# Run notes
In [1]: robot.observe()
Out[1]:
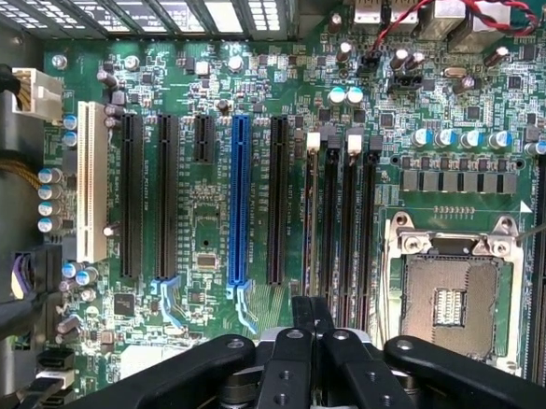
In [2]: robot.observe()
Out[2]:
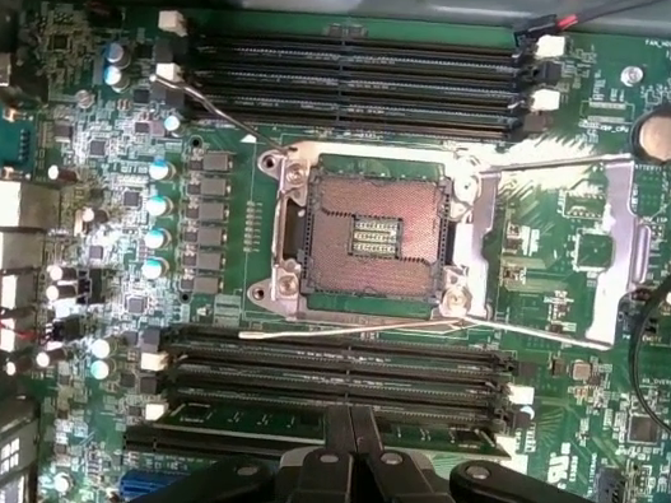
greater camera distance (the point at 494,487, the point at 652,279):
The point at 652,279
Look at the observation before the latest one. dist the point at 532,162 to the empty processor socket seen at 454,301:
86 mm
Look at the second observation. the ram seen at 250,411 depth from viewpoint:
205 mm
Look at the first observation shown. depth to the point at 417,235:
195 mm
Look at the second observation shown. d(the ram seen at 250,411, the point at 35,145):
148 mm
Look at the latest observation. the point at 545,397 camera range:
214 mm
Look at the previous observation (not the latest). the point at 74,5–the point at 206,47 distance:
65 mm
